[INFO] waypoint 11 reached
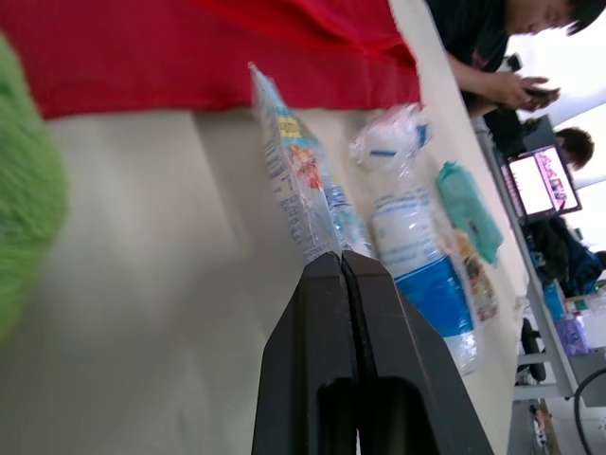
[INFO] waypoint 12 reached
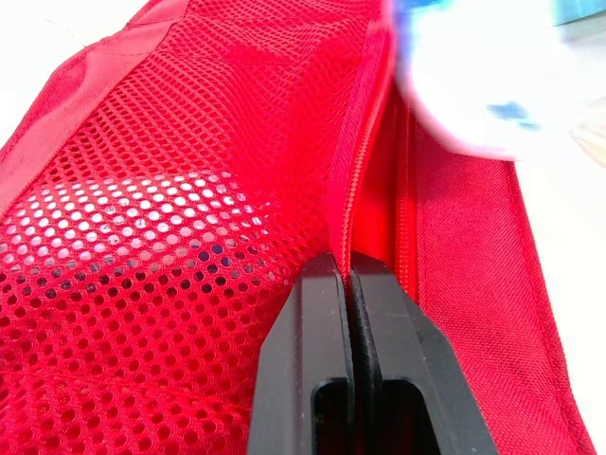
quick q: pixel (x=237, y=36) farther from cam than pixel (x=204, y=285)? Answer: Yep.
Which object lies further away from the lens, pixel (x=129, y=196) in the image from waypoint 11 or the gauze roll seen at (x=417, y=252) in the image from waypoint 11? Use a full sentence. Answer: Between the gauze roll seen at (x=417, y=252) in the image from waypoint 11 and pixel (x=129, y=196) in the image from waypoint 11, the one that lies farther from the camera is the gauze roll seen at (x=417, y=252) in the image from waypoint 11.
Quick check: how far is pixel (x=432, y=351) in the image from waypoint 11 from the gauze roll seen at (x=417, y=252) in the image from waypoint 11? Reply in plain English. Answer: Straight-line distance, pixel (x=432, y=351) in the image from waypoint 11 to the gauze roll seen at (x=417, y=252) in the image from waypoint 11: 124 millimetres.
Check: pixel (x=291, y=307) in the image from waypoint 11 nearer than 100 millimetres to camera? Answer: Yep.
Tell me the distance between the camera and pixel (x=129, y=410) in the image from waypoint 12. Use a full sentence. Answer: Pixel (x=129, y=410) in the image from waypoint 12 sits 79 millimetres from the camera.
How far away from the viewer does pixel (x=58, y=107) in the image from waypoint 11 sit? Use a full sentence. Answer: The distance between the camera and pixel (x=58, y=107) in the image from waypoint 11 comes out to 81 millimetres.
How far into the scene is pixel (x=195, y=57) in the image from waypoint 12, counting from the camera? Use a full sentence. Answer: In camera coordinates, pixel (x=195, y=57) in the image from waypoint 12 has a depth of 151 millimetres.
